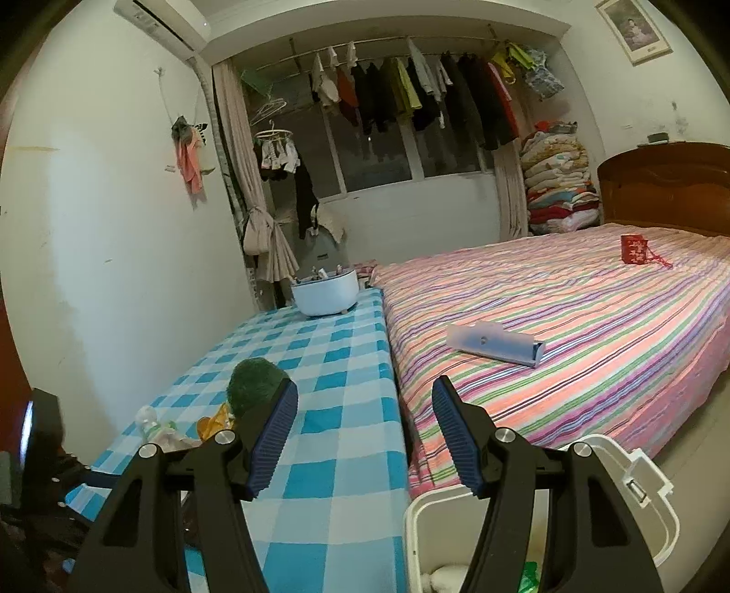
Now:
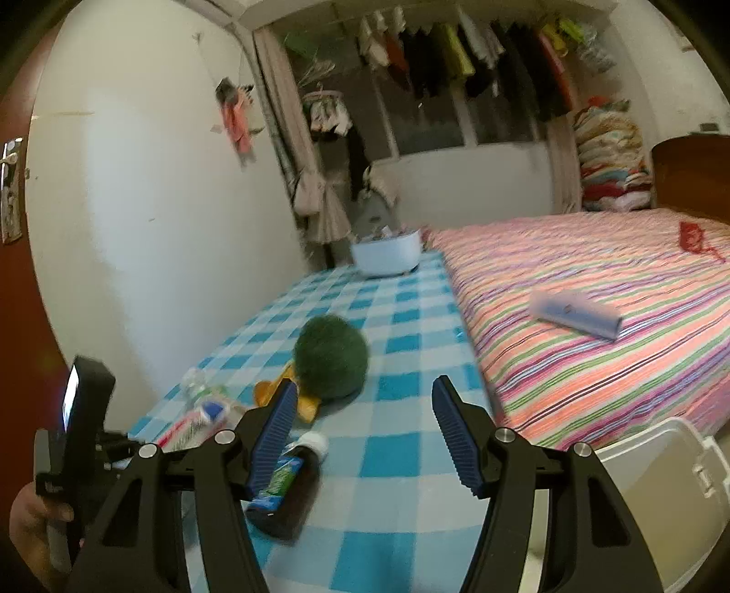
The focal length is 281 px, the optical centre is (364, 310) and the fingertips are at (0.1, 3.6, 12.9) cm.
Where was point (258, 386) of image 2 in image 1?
[201, 422]
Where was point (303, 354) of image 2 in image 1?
[233, 394]
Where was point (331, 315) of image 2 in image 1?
[258, 358]
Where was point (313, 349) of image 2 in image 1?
[240, 389]
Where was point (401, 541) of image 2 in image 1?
[315, 551]
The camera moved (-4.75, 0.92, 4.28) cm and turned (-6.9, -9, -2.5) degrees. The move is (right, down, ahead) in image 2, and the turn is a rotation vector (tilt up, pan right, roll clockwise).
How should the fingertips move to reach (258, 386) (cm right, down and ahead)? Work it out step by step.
In image 1: (201, 422)
Lens distortion: too large to triangulate
Depth ≈ 33.1 cm
Right of the camera ≈ -13.5 cm
Down from the camera ≈ 9.6 cm
From the fingertips = (right, down, depth) − fingertips = (-13.5, 9.6, 33.1) − (0.1, 3.6, 12.9) = (-13.6, 6.0, 20.2) cm
Is that point where the fingertips would close? no
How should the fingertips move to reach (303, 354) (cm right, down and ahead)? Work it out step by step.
In image 1: (233, 394)
Lens distortion: too large to triangulate
Depth ≈ 30.4 cm
Right of the camera ≈ -6.8 cm
Down from the camera ≈ 4.9 cm
From the fingertips = (right, down, depth) − fingertips = (-6.8, 4.9, 30.4) − (0.1, 3.6, 12.9) = (-6.9, 1.3, 17.5) cm
Is that point where the fingertips would close? no
